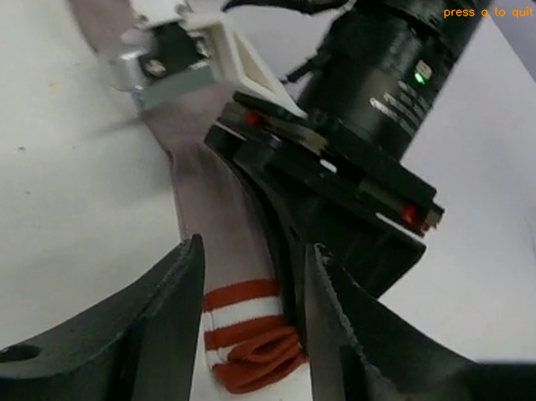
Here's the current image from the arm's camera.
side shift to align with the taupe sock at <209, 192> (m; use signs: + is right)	-0.03
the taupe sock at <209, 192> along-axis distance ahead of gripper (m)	0.12
